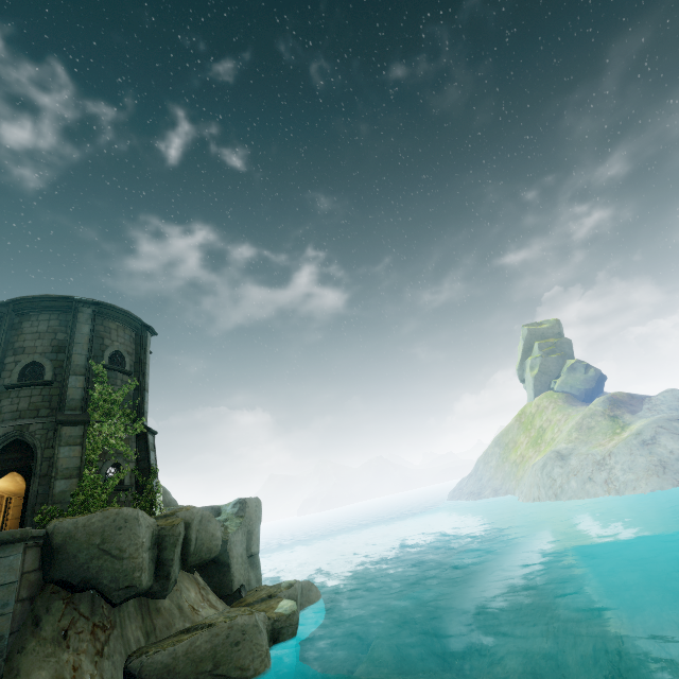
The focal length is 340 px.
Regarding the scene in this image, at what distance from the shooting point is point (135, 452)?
15.4m

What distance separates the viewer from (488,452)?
5762 cm

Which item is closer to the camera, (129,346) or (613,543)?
(129,346)

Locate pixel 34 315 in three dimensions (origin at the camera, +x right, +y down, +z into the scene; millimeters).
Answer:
(-13456, -1053, 14977)

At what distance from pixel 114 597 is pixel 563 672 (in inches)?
879

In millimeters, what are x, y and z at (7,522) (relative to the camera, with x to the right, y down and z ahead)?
(-14771, 8153, 15125)

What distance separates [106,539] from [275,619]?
6468mm

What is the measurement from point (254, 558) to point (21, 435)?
1237 cm

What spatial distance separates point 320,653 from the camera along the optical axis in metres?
33.3

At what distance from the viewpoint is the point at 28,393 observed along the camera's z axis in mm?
13477

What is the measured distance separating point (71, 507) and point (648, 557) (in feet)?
94.4

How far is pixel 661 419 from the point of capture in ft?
90.5

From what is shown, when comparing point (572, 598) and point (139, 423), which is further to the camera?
point (572, 598)

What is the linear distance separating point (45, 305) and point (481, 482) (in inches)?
2298

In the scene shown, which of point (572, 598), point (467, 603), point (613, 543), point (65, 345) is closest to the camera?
point (65, 345)

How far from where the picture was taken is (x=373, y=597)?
44.0 metres

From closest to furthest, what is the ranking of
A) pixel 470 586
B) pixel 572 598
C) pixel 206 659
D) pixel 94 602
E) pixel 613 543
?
pixel 206 659 → pixel 94 602 → pixel 572 598 → pixel 613 543 → pixel 470 586

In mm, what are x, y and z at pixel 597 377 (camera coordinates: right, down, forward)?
(38522, 5616, 50625)

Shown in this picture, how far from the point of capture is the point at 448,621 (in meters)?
25.3

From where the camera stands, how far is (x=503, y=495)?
149 feet

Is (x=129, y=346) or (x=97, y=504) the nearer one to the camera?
(x=97, y=504)

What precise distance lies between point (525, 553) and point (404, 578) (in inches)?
785

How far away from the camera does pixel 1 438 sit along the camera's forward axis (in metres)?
12.4
